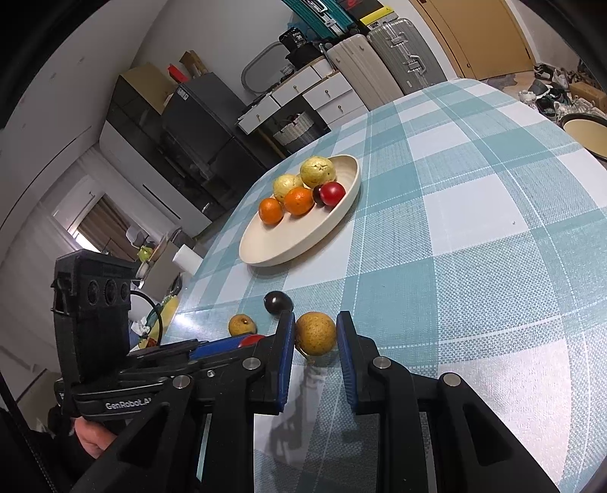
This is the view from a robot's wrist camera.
<question>Guess how far the spot at (264, 129) is from the lens.</question>
<answer>I'd estimate 1.92 meters.</answer>
<question>Tell me how far into the scene the spot at (363, 74) sits, measured from the camera.</question>
<answer>The depth is 1.20 meters.</answer>
<question>What is the direct line distance between the spot at (363, 74) and the spot at (420, 317)?</question>
<answer>Close to 1.73 meters.</answer>
<question>i need the depth for the spot at (196, 146)</question>
<answer>Around 1.97 meters.</answer>
<question>Judging from the image, how far is the spot at (264, 129) from the spot at (153, 151)?</question>
<answer>Roughly 1.54 meters in a straight line.</answer>
<question>distance from camera to the spot at (153, 151)?</question>
<answer>About 2.13 meters from the camera.</answer>
<question>Say which is nearer to the lens: the spot at (420, 317) or the spot at (376, 176).</question>
<answer>Pretty sure it's the spot at (420, 317).</answer>
